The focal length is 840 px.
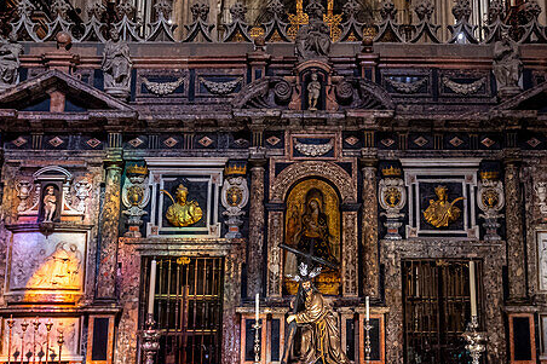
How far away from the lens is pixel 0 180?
1390 cm

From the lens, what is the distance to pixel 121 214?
13.9m

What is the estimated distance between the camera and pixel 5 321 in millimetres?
13351

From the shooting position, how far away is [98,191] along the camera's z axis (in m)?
13.9

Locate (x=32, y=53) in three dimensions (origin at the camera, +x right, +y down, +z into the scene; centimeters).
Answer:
(-411, -220, 1450)

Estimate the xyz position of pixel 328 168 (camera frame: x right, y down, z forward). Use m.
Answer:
(0.91, -0.23, 13.78)

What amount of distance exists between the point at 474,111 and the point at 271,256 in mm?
4109

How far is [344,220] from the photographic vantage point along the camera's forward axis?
13.6 metres

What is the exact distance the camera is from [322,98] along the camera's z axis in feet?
45.8

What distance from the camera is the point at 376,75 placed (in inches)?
564

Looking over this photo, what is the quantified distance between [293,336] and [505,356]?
10.7ft

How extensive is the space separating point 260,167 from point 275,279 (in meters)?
1.83

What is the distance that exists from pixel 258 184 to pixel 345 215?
1.51 metres

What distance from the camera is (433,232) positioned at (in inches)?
534

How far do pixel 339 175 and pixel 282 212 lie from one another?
1098 millimetres

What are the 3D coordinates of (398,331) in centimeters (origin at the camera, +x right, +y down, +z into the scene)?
(196, 232, 1320)

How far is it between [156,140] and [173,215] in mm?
1285

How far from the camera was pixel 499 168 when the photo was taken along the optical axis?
536 inches
